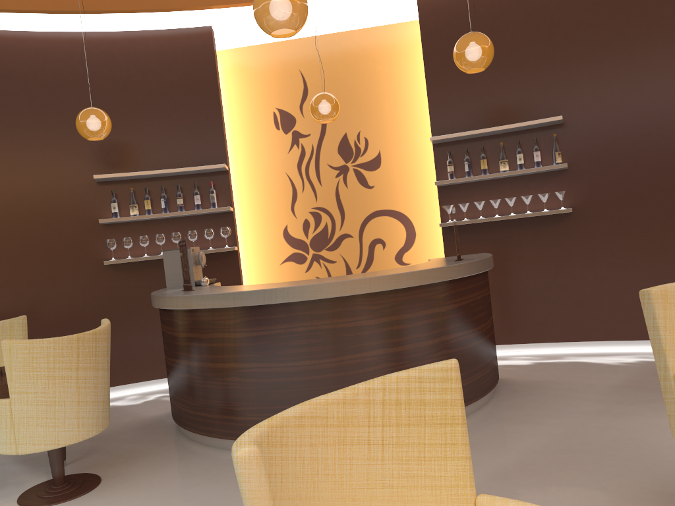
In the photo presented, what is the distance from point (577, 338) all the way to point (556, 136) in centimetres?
199

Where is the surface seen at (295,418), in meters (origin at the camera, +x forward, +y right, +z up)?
(1.32, -0.09, -0.37)

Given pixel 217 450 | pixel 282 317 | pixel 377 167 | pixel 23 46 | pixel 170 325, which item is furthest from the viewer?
pixel 377 167

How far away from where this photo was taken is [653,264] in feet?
17.7

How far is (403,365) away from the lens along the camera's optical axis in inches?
152

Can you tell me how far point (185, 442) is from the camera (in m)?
4.32

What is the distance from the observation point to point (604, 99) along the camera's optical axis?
550 cm

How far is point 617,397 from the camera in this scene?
4.23 metres

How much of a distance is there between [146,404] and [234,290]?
7.82 ft

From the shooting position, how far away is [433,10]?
237 inches

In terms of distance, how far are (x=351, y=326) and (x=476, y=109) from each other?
3195 mm

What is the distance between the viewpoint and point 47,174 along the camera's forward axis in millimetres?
5921

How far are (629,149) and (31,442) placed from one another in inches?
210

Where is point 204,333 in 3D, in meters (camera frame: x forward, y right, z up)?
(4.03, -0.92, -0.56)

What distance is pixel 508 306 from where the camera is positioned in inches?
234

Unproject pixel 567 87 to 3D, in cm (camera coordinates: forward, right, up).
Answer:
(563, 221, 160)

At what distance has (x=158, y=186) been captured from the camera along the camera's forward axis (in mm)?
6224

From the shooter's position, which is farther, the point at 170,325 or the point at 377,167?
the point at 377,167

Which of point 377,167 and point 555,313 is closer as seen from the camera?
point 555,313

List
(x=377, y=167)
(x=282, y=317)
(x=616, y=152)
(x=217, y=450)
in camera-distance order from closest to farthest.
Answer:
(x=282, y=317), (x=217, y=450), (x=616, y=152), (x=377, y=167)

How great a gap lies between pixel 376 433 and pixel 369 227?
5.53m

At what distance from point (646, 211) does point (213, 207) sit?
4227 millimetres
